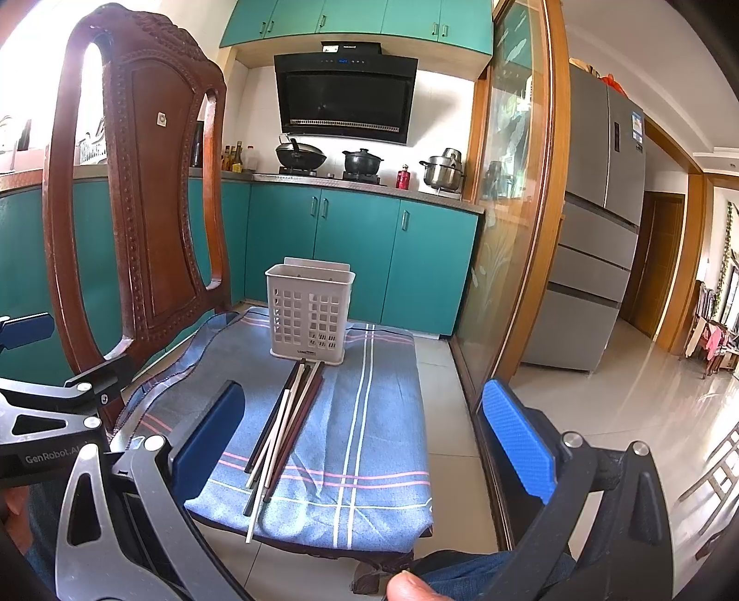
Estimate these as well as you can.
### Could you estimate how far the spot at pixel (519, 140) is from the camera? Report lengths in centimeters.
96.0 centimetres.

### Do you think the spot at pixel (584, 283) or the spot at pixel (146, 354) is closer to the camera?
The spot at pixel (146, 354).

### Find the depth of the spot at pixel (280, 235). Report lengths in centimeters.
153.2 centimetres.

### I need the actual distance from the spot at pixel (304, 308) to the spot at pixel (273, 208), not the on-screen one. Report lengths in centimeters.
121.8 centimetres.

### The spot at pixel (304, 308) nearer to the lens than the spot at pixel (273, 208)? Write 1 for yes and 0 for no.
1

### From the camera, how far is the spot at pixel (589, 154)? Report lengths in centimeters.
102.6 centimetres.

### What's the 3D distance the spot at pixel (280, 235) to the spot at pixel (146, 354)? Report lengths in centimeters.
130.7 centimetres.

